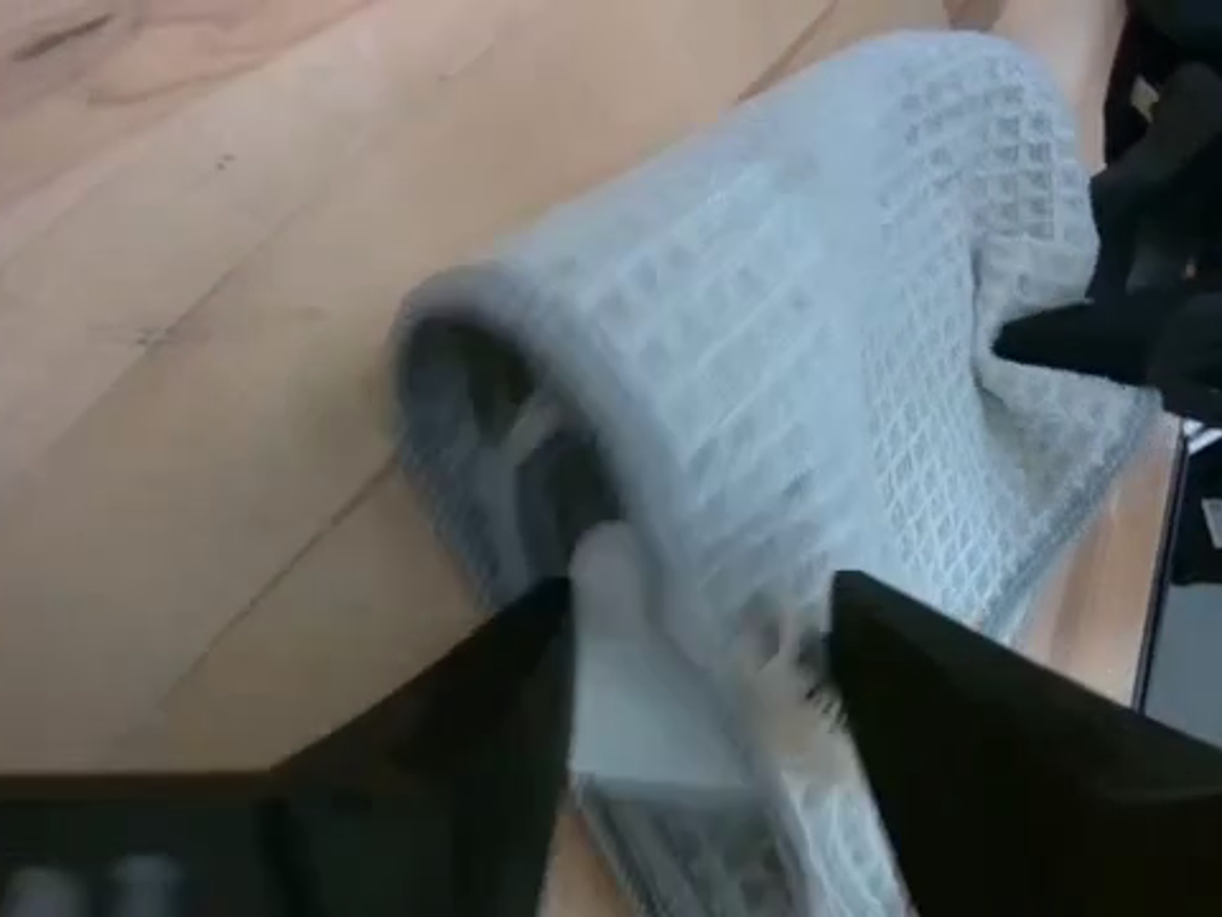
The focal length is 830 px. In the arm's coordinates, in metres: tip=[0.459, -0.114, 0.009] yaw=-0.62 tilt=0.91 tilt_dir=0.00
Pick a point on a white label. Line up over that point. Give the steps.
White label: pixel (655, 668)
Spot straight below the gripper: (667, 608)
Gap right in the picture ≈ 0.004 m
Gap up in the picture ≈ -0.008 m
Picture right, in the arm's axes = (cos(yaw), sin(yaw)) = (cos(-0.62), sin(-0.62)) = (0.814, -0.581)
Picture up, in the arm's axes = (-sin(yaw), cos(yaw)) = (0.581, 0.814)
Move = gap right × picture right + gap up × picture up = 0.004 × (0.814, -0.581) + (-0.008) × (0.581, 0.814) = (-0.001, -0.009) m
Target = tip + move = (0.459, -0.114) + (-0.001, -0.009) = (0.458, -0.123) m
Distance to move = √((-0.001)² + (-0.009)²) = 0.009 m
Lined up already (within 0.02 m)? 0.009 < 0.02, so yes
